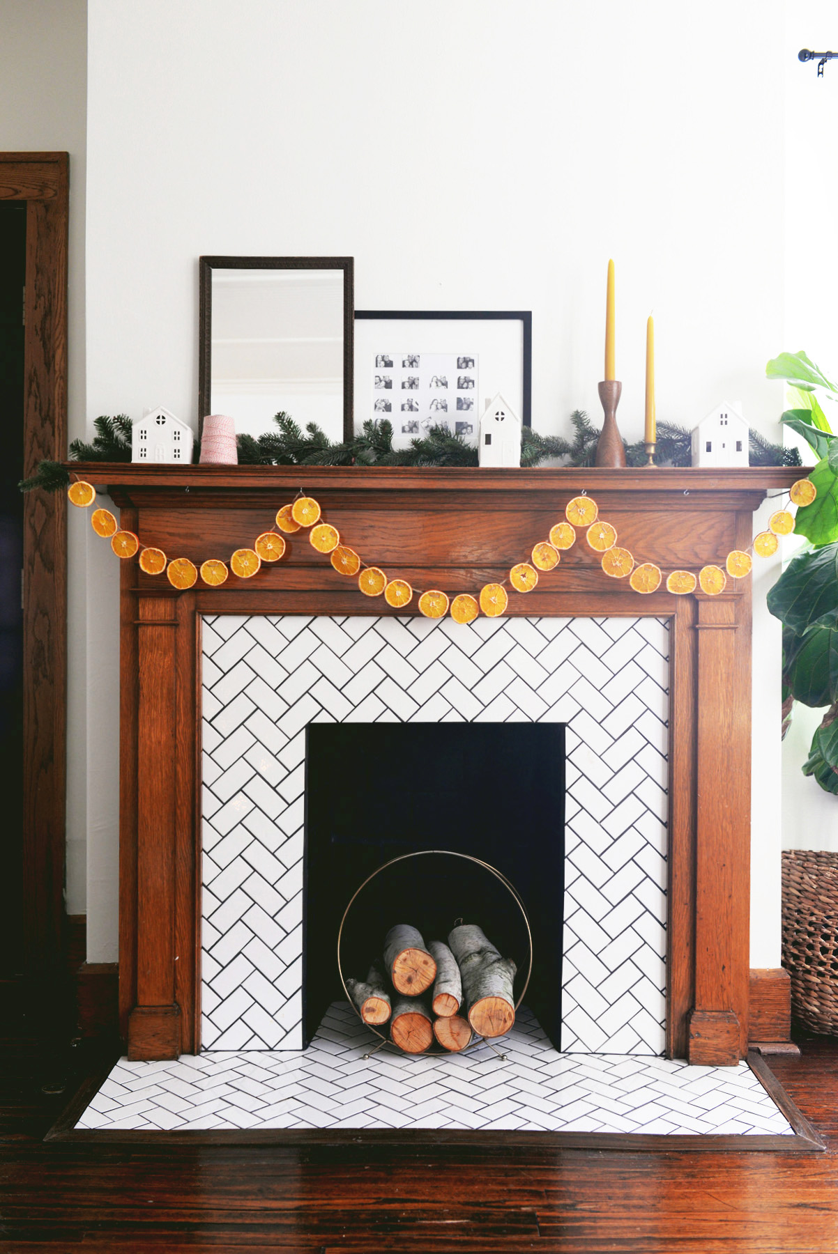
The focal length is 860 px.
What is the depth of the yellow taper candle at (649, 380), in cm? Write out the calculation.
Endpoints: (650, 316), (650, 443)
Actual span: about 30.8 cm
Span in the image = 443 - 316 = 127 px
Distance from the camera = focal length * actual span / span in the image = 860 * 30.8 / 127 = 208.6 cm
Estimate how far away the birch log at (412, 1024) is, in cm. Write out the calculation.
Endpoints: (413, 997), (413, 1053)
Actual span: about 13.9 cm
Span in the image = 1053 - 997 = 56 px
Distance from the camera = focal length * actual span / span in the image = 860 * 13.9 / 56 = 213.5 cm
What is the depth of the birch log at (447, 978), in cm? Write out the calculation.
Endpoints: (443, 942), (448, 1016)
Actual span: about 18.5 cm
Span in the image = sqrt((448 - 443)^2 + (1016 - 942)^2) = 74 px
Distance from the camera = focal length * actual span / span in the image = 860 * 18.5 / 74 = 215.0 cm
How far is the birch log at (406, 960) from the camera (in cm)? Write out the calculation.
Endpoints: (391, 929), (423, 992)
Actual span: about 17.7 cm
Span in the image = sqrt((423 - 391)^2 + (992 - 929)^2) = 71 px
Distance from the camera = focal length * actual span / span in the image = 860 * 17.7 / 71 = 214.4 cm
